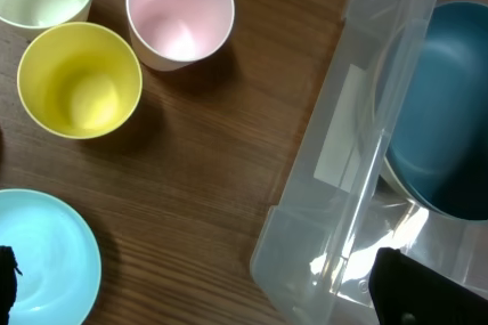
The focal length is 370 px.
Sorting the image centre and the yellow cup @ x=79, y=72 by x ascending, which comes first, the centre or the object?
Answer:
the object
Panning a tight window horizontally from the pink cup @ x=180, y=7 toward the yellow cup @ x=79, y=72: is that a pan to the left or right?
Answer:
left
If the photo is rotated 90 degrees clockwise, which ends up farther left: the yellow cup @ x=79, y=72 or the pink cup @ x=180, y=7?
Answer:
the yellow cup
